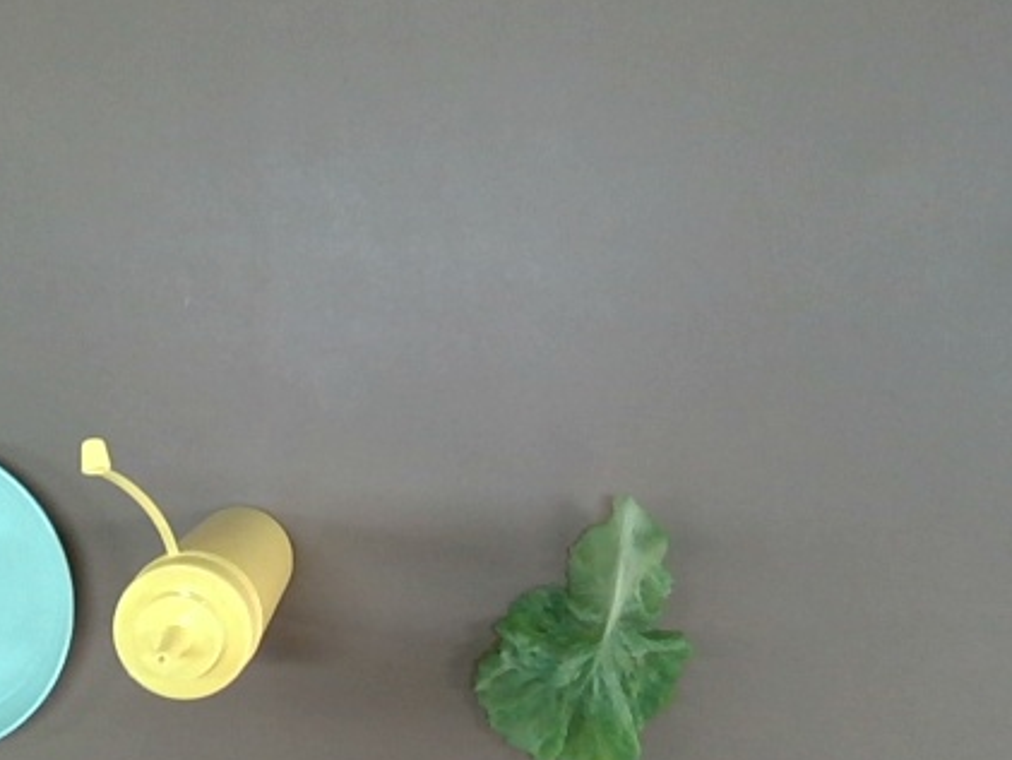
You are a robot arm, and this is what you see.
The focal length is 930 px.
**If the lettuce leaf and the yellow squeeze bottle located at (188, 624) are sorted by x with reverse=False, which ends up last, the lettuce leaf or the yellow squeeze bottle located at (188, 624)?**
The lettuce leaf.

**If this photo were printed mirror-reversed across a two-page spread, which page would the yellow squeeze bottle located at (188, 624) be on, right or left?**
Right.

